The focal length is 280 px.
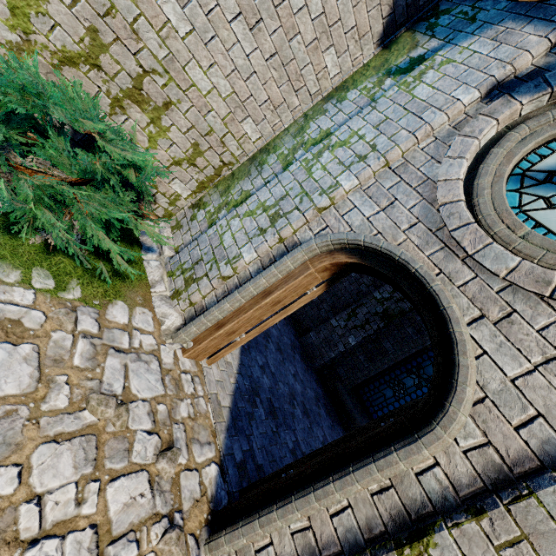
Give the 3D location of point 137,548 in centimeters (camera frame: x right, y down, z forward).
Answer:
(-102, 198, 203)

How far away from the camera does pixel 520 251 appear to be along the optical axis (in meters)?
2.36

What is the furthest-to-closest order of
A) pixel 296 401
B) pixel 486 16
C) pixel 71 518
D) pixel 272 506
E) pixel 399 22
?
pixel 296 401 → pixel 399 22 → pixel 486 16 → pixel 272 506 → pixel 71 518

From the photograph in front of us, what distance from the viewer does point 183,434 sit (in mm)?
2930

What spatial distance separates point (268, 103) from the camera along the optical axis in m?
4.24

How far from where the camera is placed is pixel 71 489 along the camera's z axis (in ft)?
6.49

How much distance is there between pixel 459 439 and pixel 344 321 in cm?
625

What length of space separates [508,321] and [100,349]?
3.61m

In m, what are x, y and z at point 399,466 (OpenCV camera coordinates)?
(0.88, 1.37, 2.03)

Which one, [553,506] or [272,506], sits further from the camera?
[272,506]

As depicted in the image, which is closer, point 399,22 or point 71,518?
point 71,518

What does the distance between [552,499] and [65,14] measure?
18.6 feet

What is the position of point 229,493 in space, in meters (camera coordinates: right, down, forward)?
(-0.52, 2.30, 2.98)

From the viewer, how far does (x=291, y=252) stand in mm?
3221

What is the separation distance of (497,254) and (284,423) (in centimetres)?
411

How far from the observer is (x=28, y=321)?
7.92 ft

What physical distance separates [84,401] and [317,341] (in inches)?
263

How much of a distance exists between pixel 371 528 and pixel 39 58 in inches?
214

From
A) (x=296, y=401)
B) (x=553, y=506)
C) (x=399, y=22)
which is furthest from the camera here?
(x=296, y=401)

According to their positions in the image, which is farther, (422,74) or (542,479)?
(422,74)

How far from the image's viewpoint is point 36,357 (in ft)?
7.54

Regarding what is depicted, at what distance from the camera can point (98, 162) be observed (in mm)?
3057

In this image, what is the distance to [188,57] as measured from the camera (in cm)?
348
